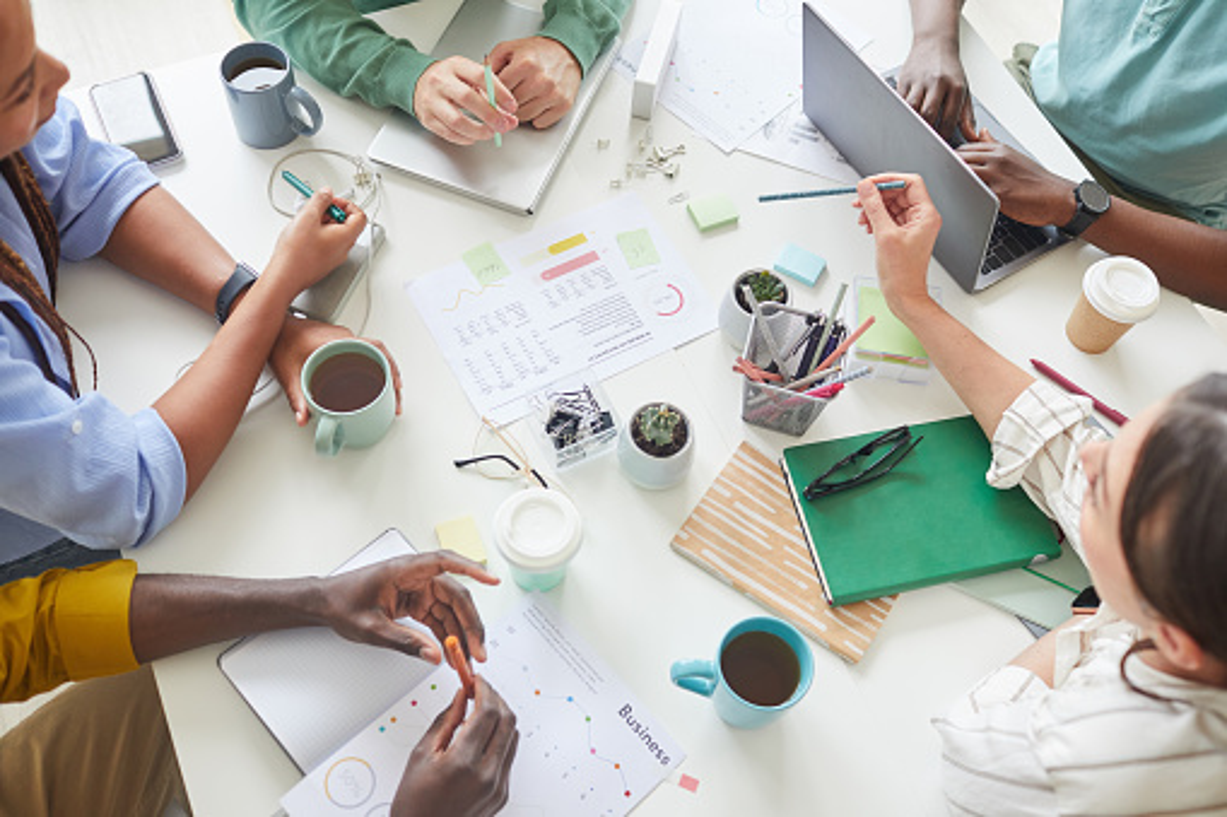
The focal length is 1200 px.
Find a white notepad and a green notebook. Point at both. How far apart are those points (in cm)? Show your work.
White notepad: pixel (321, 676), depth ~ 102.4 cm
Green notebook: pixel (914, 516), depth ~ 112.3 cm
Offset in the image plane ~ 54.6 cm
Depth offset = 112.3 - 102.4 = 9.9 cm
Total distance = sqrt(offset in the image plane**2 + depth offset**2) = sqrt(54.6**2 + 9.9**2) = 55.5 cm
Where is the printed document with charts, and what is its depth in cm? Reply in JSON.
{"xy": [560, 304], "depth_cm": 123.8}
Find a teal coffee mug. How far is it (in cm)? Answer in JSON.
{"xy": [753, 673], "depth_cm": 100.7}
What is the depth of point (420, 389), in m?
1.173
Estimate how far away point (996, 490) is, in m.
1.148
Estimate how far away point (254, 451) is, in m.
1.130
